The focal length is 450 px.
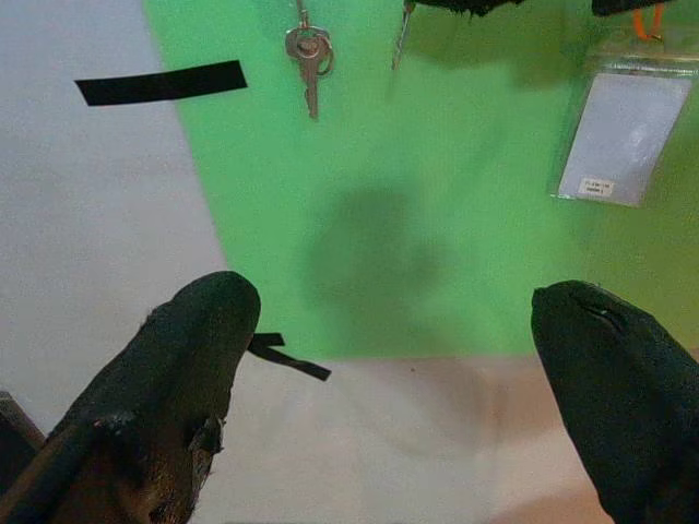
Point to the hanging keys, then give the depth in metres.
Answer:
(309,55), 0.253 metres

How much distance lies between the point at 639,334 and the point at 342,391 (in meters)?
0.377

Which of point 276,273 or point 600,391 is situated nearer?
point 600,391

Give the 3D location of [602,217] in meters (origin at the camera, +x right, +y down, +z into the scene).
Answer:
(0.170, -0.032, 0.303)

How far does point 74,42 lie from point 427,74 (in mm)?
211

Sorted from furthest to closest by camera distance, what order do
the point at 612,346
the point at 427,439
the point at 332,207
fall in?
1. the point at 427,439
2. the point at 332,207
3. the point at 612,346

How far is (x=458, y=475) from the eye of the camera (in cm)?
49.5

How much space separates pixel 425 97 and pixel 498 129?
50 millimetres

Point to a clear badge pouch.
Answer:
[617, 137]

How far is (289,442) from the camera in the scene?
47.9 cm

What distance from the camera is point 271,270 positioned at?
35.0cm

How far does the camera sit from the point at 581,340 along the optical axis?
0.082 metres

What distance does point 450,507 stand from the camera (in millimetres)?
534

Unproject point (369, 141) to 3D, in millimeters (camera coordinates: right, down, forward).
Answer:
(10, -79, 287)

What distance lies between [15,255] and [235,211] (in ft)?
0.629

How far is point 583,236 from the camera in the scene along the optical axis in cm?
31.3

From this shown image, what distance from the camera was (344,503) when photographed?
54.4 centimetres

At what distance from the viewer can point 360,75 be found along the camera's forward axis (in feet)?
0.866

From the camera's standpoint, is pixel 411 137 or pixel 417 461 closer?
pixel 411 137
